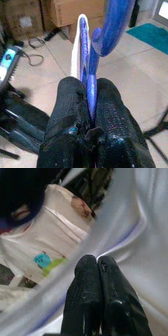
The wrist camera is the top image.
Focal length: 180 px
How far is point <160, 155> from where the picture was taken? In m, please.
The depth is 0.877 m.

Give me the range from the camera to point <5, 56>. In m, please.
0.169 m, roughly.

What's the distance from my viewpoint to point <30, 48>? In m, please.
It's roughly 1.430 m from the lens.

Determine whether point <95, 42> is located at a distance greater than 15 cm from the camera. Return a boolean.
False

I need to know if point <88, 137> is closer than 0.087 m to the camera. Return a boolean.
True

